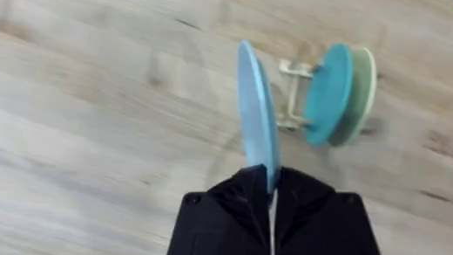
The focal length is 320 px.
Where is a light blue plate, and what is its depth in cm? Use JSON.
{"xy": [331, 80], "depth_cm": 34.2}
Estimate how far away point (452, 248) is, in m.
0.445
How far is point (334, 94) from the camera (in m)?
0.330
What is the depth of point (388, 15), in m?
0.420
